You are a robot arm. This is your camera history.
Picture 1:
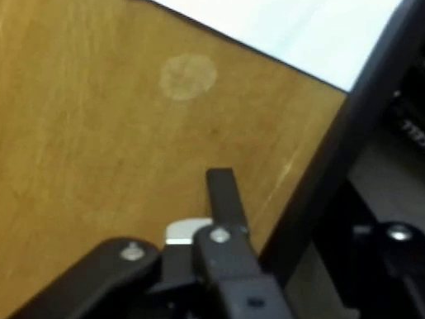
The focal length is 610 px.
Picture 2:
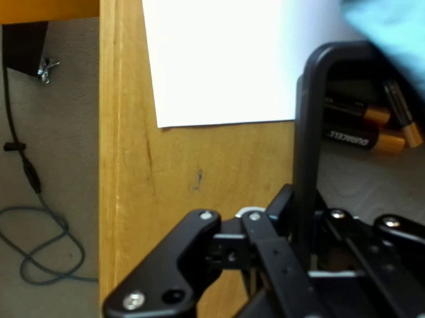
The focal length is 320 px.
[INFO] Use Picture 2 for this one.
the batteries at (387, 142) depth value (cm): 17
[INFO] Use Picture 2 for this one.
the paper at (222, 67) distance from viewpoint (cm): 18
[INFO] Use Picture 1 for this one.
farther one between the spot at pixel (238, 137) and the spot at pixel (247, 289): spot at pixel (238, 137)
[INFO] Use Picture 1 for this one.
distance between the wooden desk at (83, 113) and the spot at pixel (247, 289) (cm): 10
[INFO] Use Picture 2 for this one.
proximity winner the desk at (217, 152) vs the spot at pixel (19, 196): desk at (217, 152)
